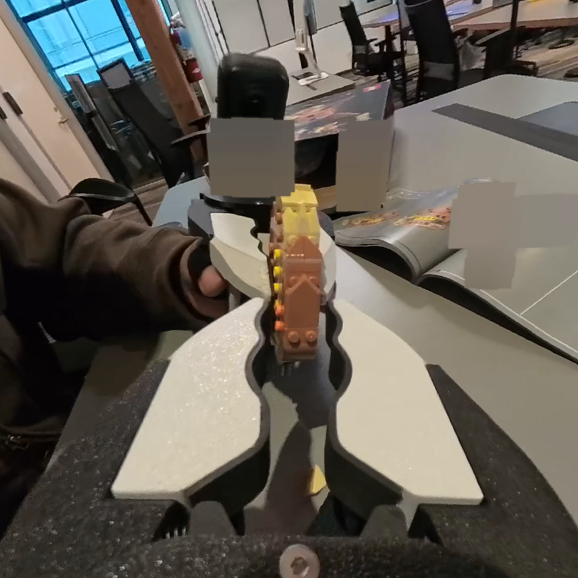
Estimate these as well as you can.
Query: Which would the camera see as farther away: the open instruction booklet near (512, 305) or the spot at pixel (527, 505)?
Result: The open instruction booklet near (512, 305)
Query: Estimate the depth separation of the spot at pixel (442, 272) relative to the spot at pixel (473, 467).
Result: 21.5 centimeters
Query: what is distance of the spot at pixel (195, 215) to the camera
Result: 22.2 centimeters
